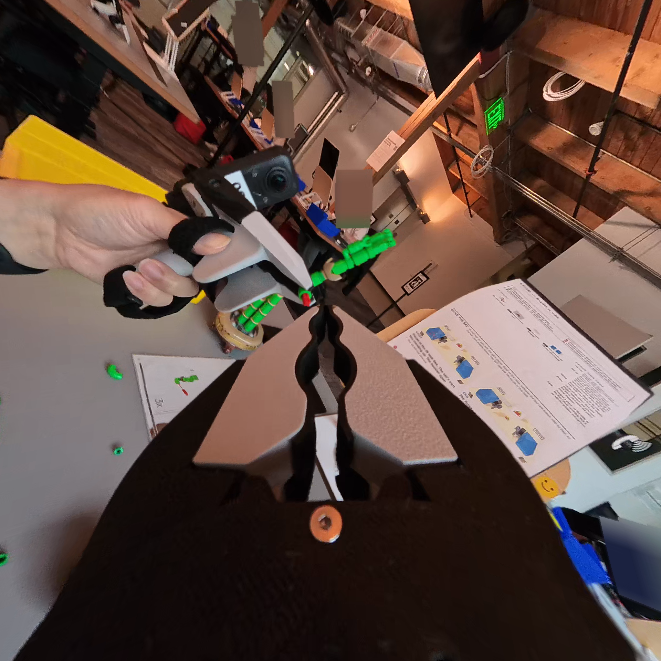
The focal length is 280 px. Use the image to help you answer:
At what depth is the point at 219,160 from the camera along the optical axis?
379.2 cm

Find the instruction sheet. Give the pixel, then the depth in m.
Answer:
(171, 386), 0.404 m

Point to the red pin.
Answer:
(306, 299)

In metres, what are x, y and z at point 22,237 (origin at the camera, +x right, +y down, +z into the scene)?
(-0.205, -0.062, 0.184)

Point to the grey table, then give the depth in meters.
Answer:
[53,411], 0.288 meters

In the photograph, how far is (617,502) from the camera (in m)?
3.185

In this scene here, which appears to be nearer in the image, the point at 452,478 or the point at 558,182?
the point at 452,478

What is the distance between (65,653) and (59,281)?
497mm

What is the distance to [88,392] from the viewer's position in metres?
0.323

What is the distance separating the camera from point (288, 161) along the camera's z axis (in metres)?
0.256

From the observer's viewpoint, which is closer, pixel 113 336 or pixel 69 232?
pixel 69 232

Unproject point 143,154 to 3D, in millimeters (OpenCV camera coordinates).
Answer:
(-1654, -1554, 2452)

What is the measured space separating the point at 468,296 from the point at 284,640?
22.15 inches

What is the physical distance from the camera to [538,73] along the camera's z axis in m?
3.130

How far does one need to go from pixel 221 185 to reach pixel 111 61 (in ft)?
5.165

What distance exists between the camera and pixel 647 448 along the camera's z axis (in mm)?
3030

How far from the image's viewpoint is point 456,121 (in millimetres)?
4926

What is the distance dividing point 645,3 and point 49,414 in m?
3.303

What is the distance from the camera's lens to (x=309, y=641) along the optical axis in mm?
38
